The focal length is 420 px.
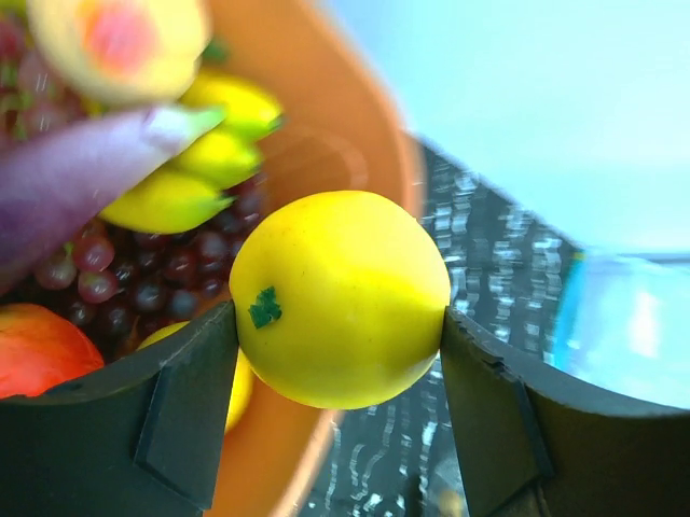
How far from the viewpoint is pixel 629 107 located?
38.1 cm

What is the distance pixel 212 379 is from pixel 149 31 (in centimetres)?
15.7

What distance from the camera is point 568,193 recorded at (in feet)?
1.898

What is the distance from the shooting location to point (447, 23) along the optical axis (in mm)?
331

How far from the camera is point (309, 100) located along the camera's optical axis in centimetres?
25.8

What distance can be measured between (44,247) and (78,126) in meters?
0.055

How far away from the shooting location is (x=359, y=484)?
1.403 feet

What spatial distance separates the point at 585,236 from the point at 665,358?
225 mm

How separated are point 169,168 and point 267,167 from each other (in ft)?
0.340

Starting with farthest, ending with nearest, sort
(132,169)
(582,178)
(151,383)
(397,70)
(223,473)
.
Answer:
(582,178)
(397,70)
(223,473)
(132,169)
(151,383)

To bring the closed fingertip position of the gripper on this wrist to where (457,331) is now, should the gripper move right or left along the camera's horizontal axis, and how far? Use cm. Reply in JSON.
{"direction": "right", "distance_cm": 3.4}

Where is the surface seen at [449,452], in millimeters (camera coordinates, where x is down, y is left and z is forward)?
(237, -127, 519)

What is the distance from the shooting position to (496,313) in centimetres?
59.7

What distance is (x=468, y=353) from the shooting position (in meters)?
0.111

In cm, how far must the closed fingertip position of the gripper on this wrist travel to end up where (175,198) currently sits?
11.3

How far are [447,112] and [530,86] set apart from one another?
0.295 ft

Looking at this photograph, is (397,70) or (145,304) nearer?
(145,304)

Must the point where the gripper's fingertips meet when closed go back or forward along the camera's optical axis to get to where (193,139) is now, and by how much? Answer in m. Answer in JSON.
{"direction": "forward", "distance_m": 0.060}

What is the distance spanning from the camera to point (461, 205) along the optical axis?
0.555 metres

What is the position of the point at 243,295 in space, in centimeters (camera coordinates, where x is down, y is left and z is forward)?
(1.0, 3.3, 13.3)

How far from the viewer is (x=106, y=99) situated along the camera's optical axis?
0.196 metres

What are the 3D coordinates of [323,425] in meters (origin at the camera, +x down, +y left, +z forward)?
(0.079, 0.011, 0.202)

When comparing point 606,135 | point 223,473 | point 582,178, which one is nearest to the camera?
point 223,473

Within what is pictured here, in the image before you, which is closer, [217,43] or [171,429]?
[171,429]

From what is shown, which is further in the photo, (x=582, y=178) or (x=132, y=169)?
(x=582, y=178)

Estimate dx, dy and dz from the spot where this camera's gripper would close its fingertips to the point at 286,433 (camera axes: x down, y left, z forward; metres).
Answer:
(0.067, 0.028, 0.061)

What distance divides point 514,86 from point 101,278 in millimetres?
373
